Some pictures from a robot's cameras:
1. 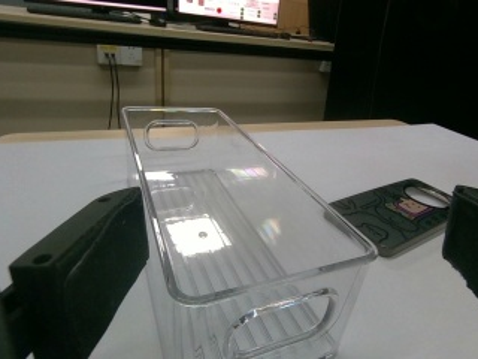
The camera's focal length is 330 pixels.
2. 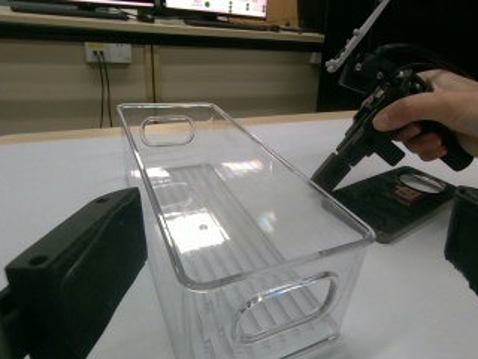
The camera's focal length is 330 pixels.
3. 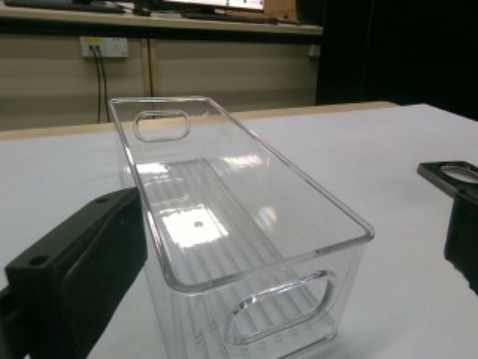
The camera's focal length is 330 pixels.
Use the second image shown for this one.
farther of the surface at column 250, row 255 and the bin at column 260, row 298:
surface at column 250, row 255
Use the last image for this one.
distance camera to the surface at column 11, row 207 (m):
0.291
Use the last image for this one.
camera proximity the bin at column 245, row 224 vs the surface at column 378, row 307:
surface at column 378, row 307
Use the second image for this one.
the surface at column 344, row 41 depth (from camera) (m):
1.459
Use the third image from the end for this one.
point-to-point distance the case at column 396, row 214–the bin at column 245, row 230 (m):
0.153
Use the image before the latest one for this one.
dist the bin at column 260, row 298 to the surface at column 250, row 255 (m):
0.107
